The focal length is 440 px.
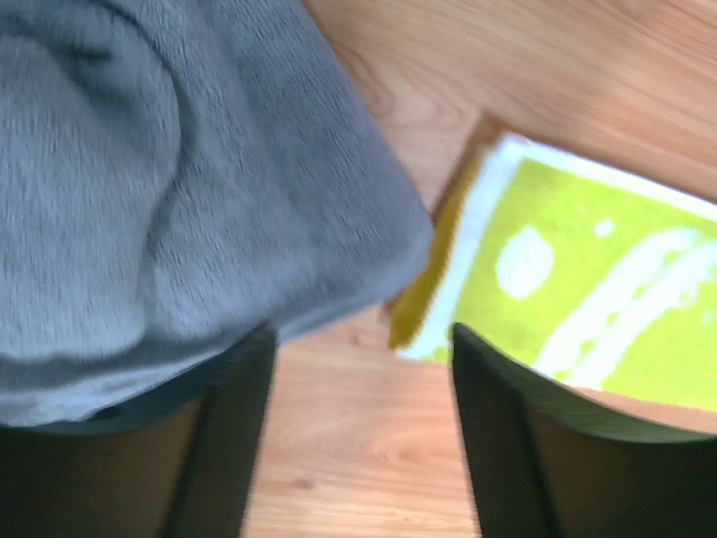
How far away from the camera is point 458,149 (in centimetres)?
18.7

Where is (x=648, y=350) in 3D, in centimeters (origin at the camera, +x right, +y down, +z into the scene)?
(16.9, 4.7, 25.9)

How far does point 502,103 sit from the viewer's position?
0.177m

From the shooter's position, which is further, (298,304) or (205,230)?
(298,304)

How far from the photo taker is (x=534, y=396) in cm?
8.3

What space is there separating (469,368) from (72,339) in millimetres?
124

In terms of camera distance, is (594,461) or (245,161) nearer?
(594,461)

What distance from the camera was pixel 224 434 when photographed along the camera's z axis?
0.297 ft

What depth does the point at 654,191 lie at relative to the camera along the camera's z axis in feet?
0.661

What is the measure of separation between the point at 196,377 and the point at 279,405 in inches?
7.13

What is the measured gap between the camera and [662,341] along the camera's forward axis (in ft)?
0.840

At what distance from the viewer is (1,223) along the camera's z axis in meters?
0.112

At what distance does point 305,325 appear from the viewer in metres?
0.194

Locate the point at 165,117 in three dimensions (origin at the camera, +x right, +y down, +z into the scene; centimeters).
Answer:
(-5.6, -4.3, 12.1)

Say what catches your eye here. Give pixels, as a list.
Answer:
- grey towel (169, 191)

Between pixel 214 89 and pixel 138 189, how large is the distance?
38 millimetres

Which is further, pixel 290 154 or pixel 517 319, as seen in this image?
pixel 517 319

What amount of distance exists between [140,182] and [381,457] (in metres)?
0.256
